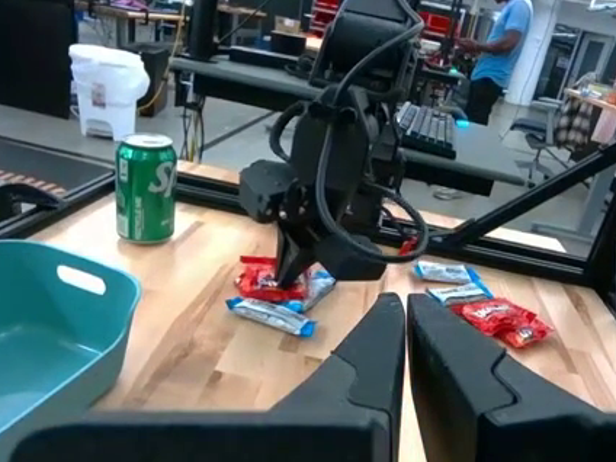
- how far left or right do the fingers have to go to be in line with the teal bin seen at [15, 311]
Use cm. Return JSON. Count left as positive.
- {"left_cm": 29.7}
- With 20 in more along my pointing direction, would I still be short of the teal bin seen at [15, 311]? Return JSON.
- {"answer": false}
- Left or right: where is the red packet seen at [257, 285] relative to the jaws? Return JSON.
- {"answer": "left"}
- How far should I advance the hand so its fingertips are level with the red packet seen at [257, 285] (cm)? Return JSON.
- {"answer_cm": 35.9}
